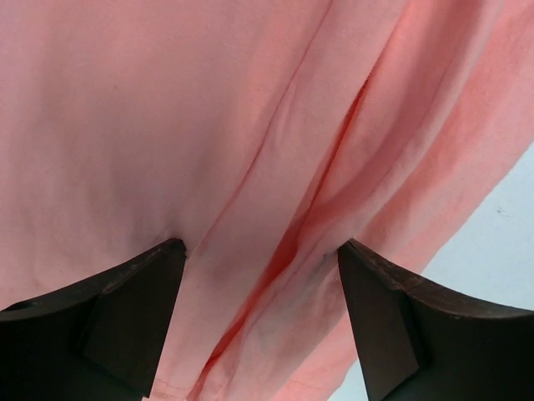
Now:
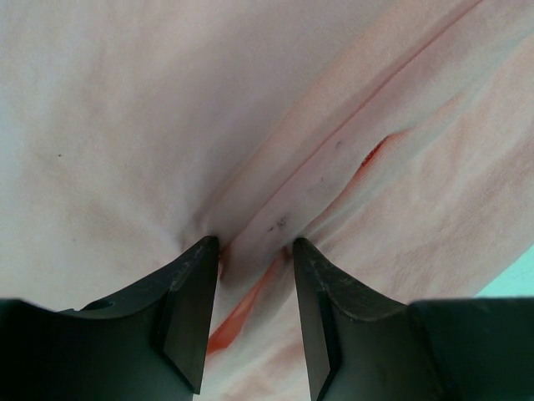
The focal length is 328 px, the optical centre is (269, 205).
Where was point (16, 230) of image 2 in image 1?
out of view
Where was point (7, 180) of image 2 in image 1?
out of view
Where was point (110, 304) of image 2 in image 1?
on the gripper
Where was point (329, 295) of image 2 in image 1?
on the gripper
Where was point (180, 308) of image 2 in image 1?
on the gripper
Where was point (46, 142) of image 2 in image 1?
out of view
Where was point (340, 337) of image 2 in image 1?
on the gripper
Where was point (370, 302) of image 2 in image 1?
on the gripper
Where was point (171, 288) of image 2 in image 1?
on the gripper
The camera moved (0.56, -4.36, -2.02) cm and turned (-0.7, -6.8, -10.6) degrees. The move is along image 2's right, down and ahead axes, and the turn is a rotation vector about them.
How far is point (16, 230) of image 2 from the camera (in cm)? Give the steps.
Same point in image 1: out of view, so can't triangulate
Depth: about 15.0 cm
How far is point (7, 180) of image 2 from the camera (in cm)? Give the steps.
Same point in image 1: out of view, so can't triangulate
Depth: about 13.7 cm
